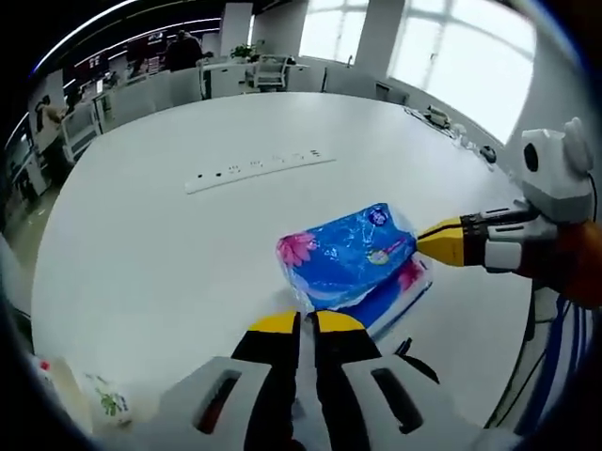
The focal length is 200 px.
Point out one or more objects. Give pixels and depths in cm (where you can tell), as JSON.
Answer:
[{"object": "paper cup", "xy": [98, 405]}, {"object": "big white table", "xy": [141, 243], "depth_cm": 19.2}, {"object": "long white power strip", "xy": [260, 169], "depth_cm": 32.2}, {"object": "blue tissue pack", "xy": [343, 253], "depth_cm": 15.0}]

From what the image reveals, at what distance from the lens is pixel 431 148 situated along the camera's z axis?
593 millimetres

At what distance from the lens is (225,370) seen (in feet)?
0.171

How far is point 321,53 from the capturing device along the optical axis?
264.6 centimetres

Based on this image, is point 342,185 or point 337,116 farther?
point 337,116

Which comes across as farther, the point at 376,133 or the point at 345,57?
the point at 345,57

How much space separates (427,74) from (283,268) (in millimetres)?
2685

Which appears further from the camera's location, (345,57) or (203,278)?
(345,57)

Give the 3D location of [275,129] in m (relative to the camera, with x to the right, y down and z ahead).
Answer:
(-0.078, -0.232, 0.446)

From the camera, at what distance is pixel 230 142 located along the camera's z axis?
0.376m

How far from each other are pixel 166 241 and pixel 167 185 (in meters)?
0.120

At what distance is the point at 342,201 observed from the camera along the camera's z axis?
29.9 centimetres

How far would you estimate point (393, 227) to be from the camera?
17.1 cm

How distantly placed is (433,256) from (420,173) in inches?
14.75

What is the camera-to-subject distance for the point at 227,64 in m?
1.990

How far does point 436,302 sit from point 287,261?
0.689 feet

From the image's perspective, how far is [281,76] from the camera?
240.9 centimetres

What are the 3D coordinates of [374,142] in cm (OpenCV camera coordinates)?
(18.6, -22.2, 49.0)
